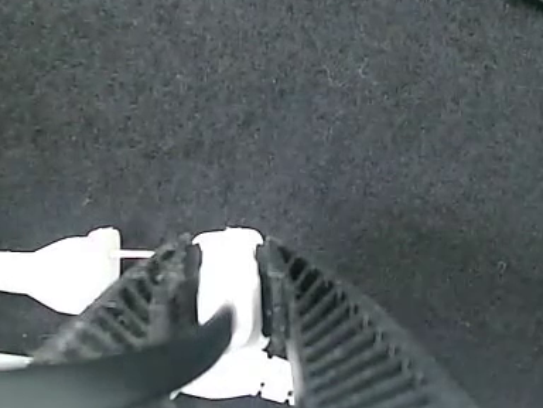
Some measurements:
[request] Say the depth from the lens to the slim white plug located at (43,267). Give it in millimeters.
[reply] About 170 millimeters
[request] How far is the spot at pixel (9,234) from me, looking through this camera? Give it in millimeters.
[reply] About 177 millimeters
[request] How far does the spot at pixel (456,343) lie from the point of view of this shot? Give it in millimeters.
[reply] About 175 millimeters
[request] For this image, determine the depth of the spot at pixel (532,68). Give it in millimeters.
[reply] About 183 millimeters
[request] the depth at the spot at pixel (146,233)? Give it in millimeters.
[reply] About 178 millimeters
